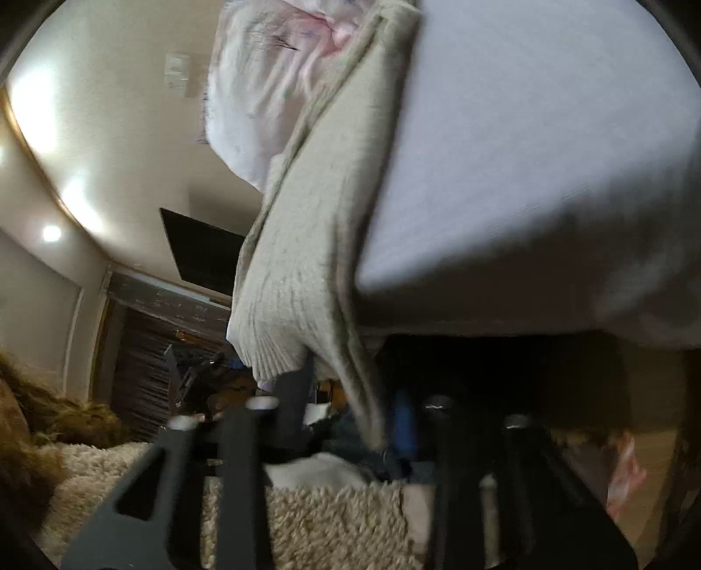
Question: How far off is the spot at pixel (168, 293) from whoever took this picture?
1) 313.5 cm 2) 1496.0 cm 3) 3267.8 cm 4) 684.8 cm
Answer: 1

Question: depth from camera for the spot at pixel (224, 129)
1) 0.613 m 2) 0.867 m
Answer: 1

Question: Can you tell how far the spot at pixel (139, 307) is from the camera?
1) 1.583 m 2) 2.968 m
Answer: 2

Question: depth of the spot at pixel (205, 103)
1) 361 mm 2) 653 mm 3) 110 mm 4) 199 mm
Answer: 2

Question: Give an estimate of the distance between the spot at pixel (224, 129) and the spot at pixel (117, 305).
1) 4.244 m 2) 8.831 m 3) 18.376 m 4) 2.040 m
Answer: 1

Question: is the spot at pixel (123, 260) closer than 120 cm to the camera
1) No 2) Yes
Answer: 1

